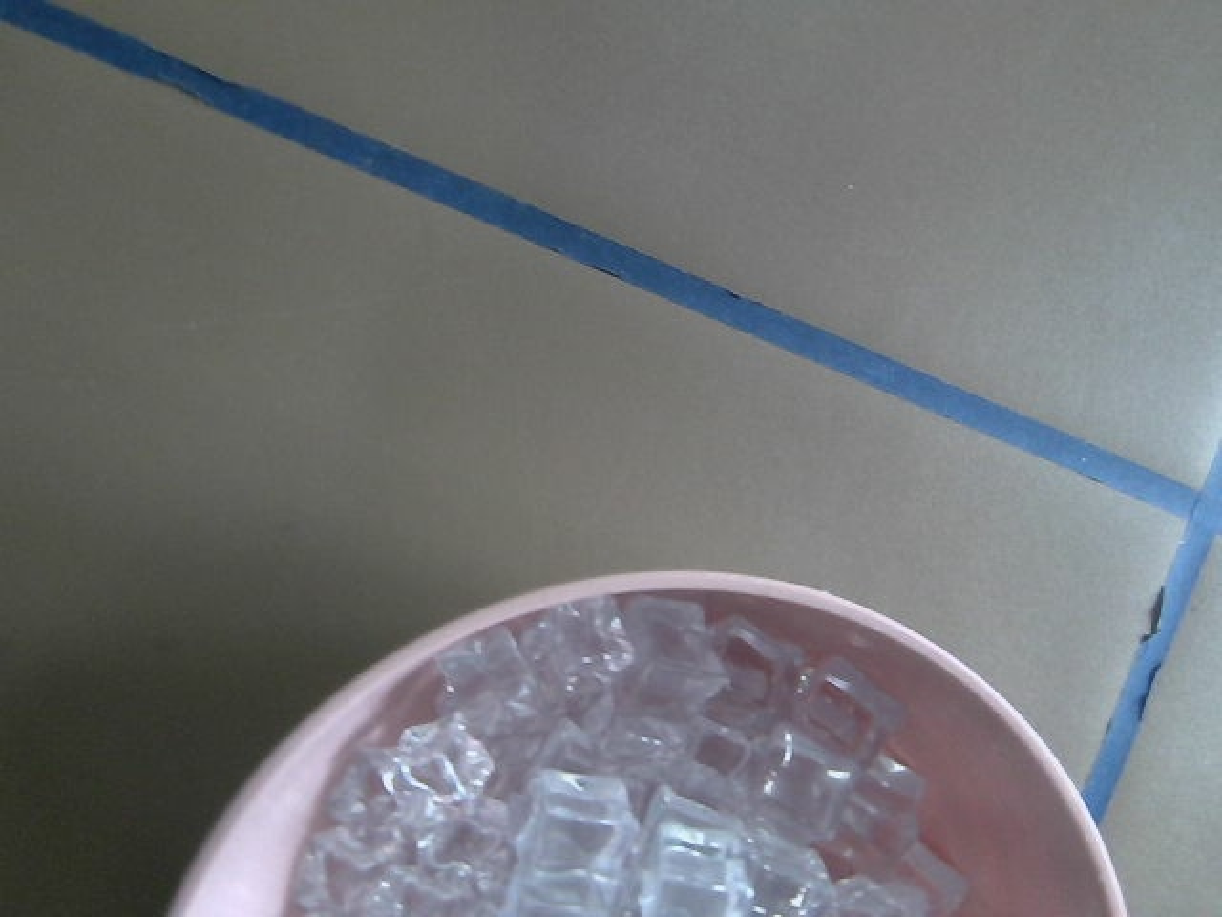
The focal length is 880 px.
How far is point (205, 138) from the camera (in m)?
0.26
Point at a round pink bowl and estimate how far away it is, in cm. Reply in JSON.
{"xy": [1003, 812], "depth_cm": 20.9}
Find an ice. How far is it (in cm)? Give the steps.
Pixel: (842, 707)
Opposite edges: (800, 674), (882, 742)
Size in pixels = sqrt((882 - 800)^2 + (742 - 674)^2) = 107 px
Physical size: about 2.8 cm
Distance from the camera = focal length * physical size / size in pixels = 880 * 2.8 / 107 = 23.0 cm
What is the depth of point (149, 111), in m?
0.26
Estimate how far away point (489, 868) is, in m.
0.22
